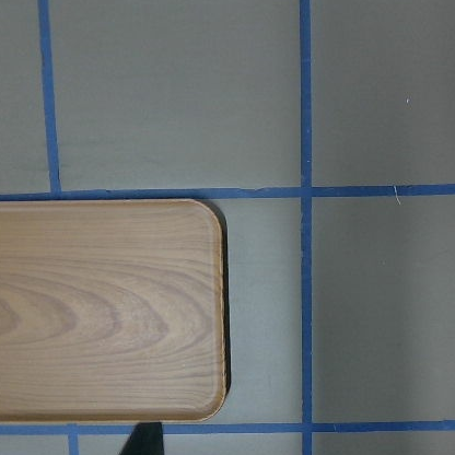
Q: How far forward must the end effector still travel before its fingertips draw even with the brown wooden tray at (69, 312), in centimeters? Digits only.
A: 34.1
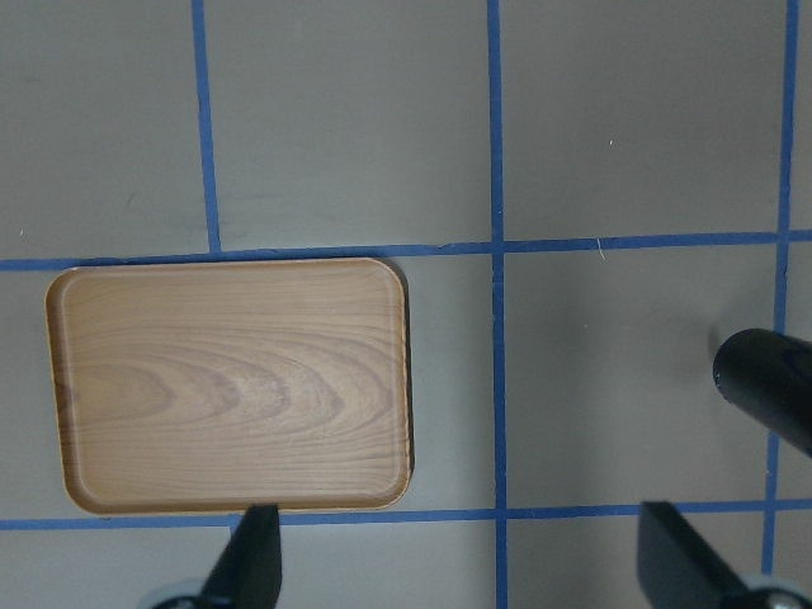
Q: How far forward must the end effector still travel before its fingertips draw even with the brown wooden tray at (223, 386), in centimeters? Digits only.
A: 35.3
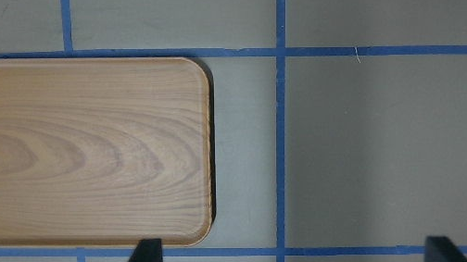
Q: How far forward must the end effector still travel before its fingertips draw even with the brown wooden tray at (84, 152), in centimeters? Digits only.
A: 33.8
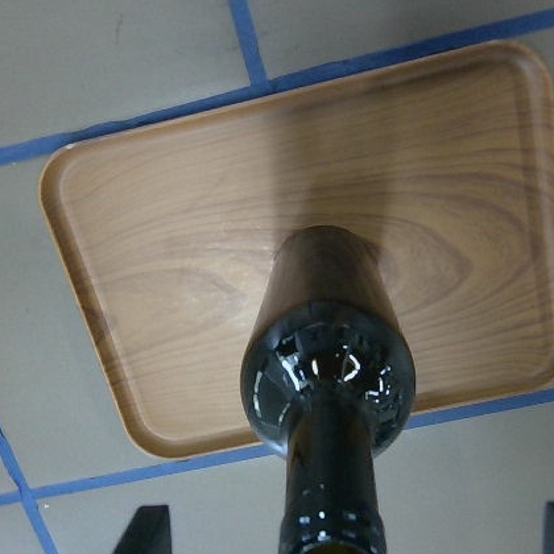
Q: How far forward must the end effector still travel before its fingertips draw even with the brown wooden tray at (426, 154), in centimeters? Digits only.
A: 22.2
